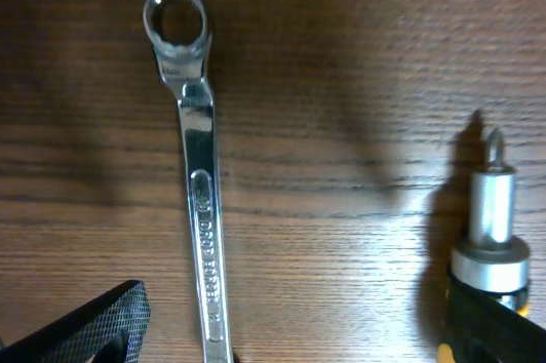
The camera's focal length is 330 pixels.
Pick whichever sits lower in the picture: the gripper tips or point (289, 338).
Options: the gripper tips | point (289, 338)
point (289, 338)
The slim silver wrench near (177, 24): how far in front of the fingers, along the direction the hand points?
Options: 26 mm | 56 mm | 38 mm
26 mm
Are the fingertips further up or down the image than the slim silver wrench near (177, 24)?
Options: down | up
down
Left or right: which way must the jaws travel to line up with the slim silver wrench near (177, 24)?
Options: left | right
left
